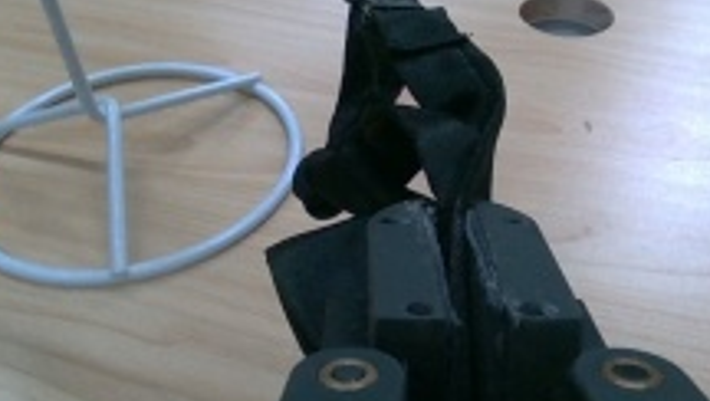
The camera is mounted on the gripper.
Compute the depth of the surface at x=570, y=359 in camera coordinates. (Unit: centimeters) roughly 7.4 cm
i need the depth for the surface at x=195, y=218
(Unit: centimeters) roughly 27.1 cm
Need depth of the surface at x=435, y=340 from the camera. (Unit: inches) roughly 3.0 in
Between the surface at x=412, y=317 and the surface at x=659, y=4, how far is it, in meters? roughly 0.361 m
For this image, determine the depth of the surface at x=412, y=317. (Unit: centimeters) roughly 7.7 cm
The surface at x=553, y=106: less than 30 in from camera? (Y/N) Y
